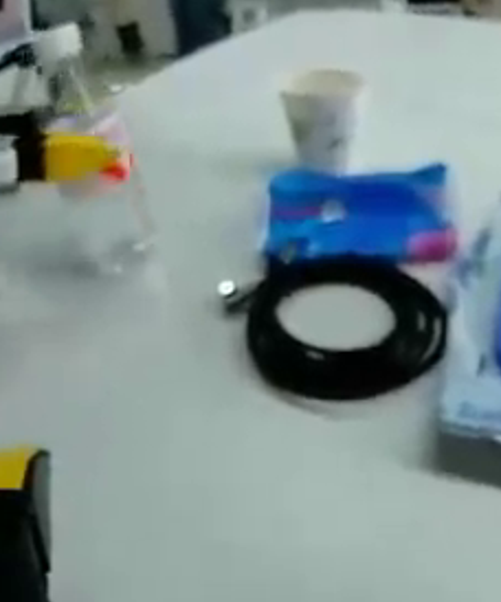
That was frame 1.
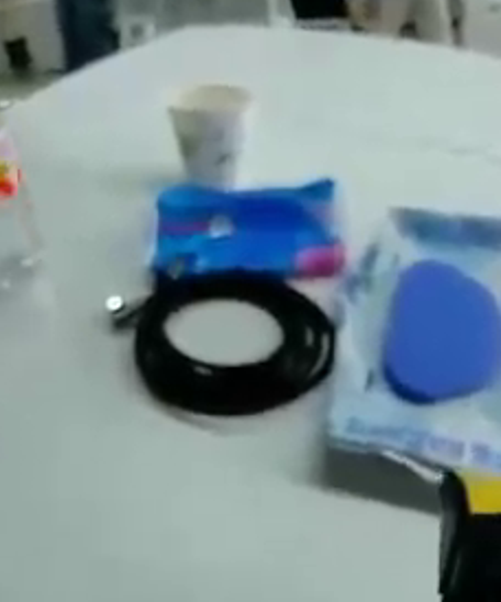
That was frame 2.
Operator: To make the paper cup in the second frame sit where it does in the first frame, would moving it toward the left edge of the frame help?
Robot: No.
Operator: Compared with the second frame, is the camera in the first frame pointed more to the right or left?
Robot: Left.
